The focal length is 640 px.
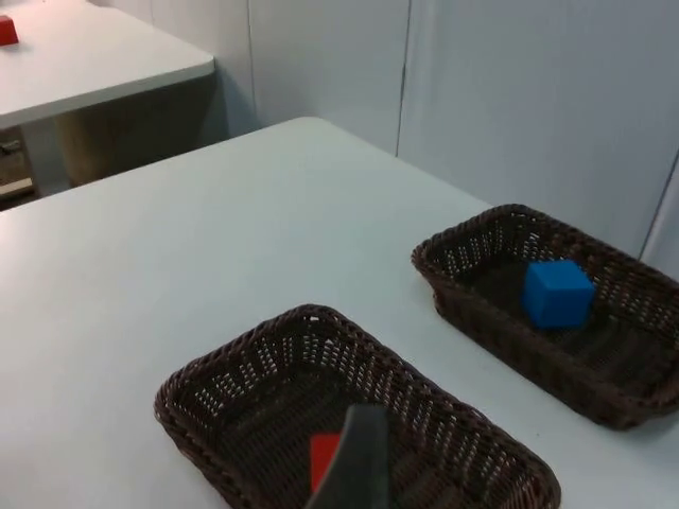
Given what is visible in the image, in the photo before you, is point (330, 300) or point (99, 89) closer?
point (330, 300)

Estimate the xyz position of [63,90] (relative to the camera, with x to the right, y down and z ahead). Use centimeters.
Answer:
(-47.5, -31.5, 112.7)

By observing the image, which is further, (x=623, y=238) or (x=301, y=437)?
(x=623, y=238)

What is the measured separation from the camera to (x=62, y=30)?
1.383m

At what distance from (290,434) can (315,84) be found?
70.3cm

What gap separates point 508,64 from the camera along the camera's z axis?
79.4 centimetres

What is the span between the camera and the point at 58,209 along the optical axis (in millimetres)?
867

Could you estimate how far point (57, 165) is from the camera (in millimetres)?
1332

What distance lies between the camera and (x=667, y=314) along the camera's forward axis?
65.7 centimetres

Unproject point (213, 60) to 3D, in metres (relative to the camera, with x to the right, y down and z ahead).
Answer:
(-0.248, -0.422, 1.295)

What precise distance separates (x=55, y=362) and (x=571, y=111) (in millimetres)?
623

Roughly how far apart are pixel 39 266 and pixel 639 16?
70.7 centimetres

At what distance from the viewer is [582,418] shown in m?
0.600

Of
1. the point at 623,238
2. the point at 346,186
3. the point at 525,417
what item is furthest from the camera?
the point at 346,186

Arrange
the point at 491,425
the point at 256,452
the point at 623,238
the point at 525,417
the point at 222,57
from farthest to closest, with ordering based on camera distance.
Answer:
the point at 222,57 → the point at 623,238 → the point at 525,417 → the point at 256,452 → the point at 491,425

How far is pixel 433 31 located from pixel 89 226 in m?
0.517

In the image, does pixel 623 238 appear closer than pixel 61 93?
Yes

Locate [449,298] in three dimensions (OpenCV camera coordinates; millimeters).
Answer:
(111, 26, 649)

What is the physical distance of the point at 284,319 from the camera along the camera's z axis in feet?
1.982

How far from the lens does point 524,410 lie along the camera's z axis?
605 mm

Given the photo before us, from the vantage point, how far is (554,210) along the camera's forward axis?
82.6 cm

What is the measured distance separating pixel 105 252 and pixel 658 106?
2.108 ft

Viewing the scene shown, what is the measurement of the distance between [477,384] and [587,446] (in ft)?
0.361
